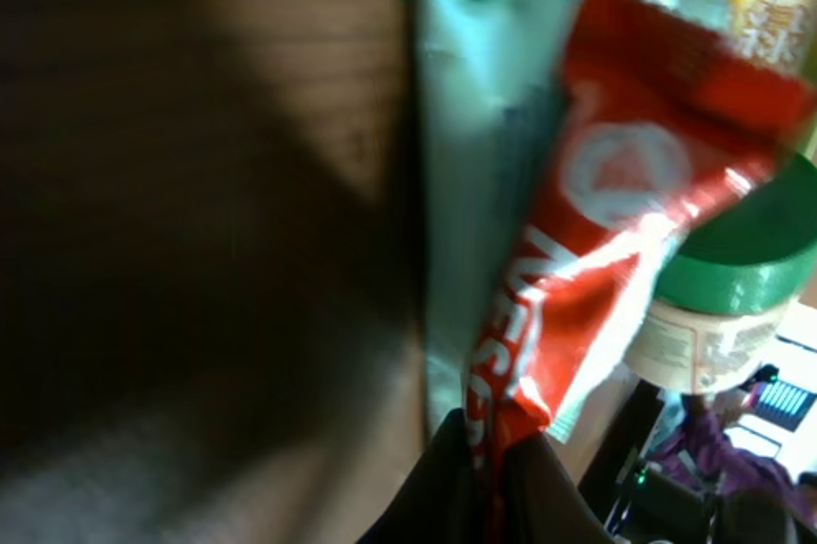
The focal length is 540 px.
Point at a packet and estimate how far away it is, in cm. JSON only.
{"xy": [684, 117], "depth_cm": 7.2}
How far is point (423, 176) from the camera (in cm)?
8.8
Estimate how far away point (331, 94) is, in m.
0.07
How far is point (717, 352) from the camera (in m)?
0.18
